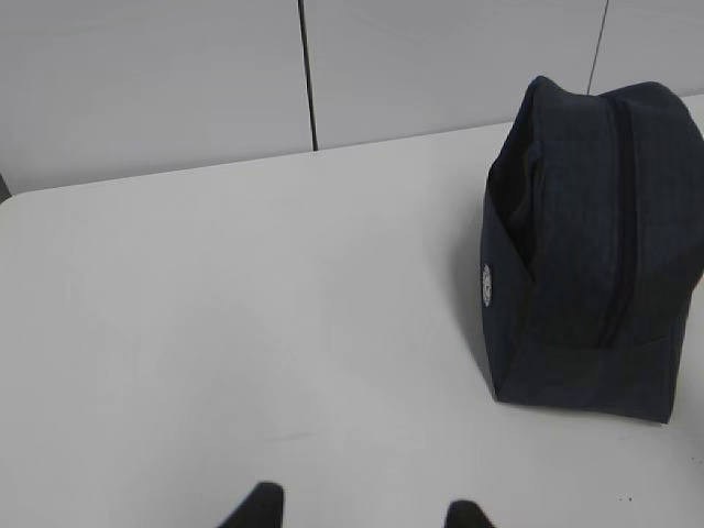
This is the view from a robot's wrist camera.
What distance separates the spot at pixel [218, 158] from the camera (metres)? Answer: Roughly 0.683 metres
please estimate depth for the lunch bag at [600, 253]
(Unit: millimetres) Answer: Roughly 321 millimetres
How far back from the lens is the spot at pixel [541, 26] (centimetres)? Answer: Roughly 64.9 centimetres
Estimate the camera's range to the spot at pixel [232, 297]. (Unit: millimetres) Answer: Roughly 500 millimetres
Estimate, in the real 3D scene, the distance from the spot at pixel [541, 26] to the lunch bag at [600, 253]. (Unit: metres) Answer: Roughly 0.429 metres
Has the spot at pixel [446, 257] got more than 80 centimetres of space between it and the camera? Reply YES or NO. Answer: NO
